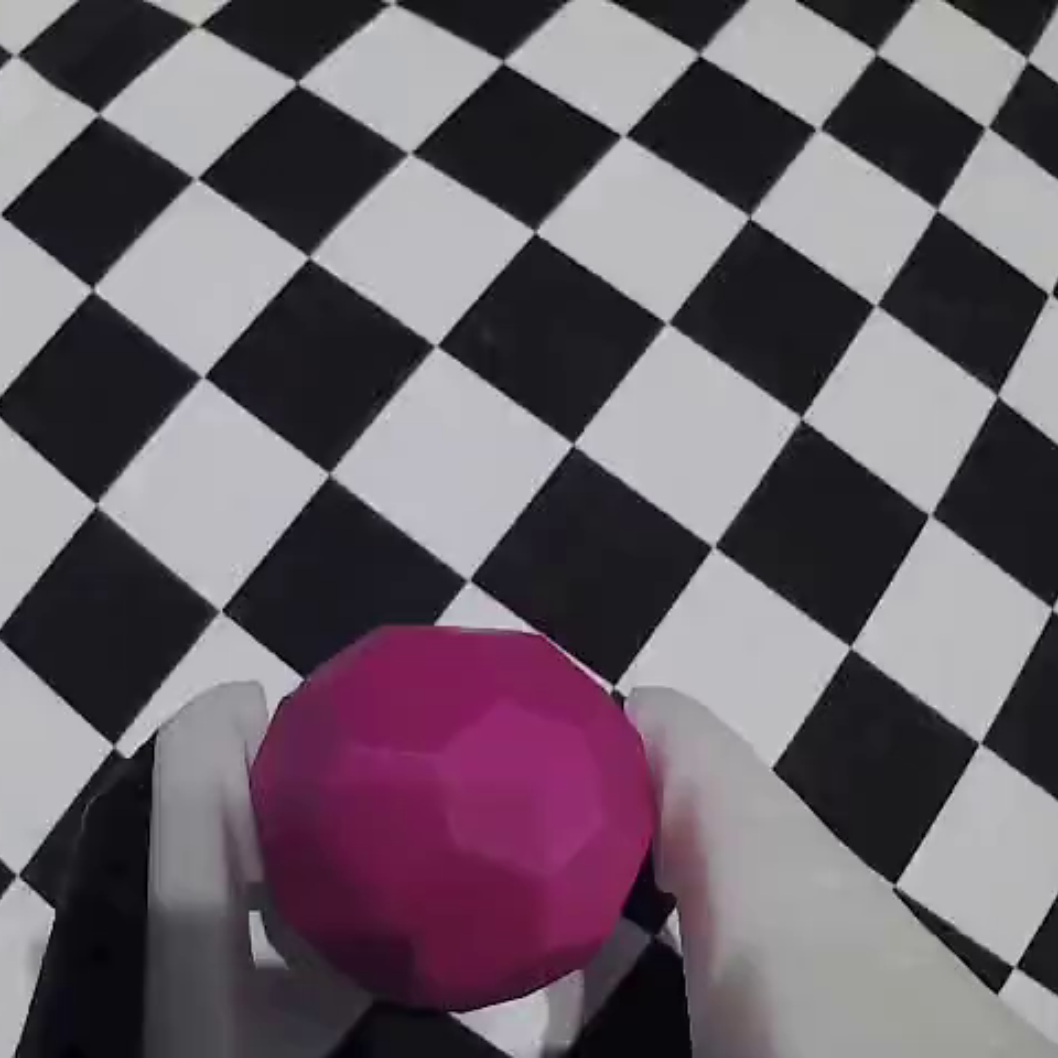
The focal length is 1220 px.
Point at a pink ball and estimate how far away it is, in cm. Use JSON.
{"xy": [452, 783], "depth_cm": 9.5}
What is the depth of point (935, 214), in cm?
15.3
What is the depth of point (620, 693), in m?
0.132
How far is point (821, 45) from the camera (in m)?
0.161
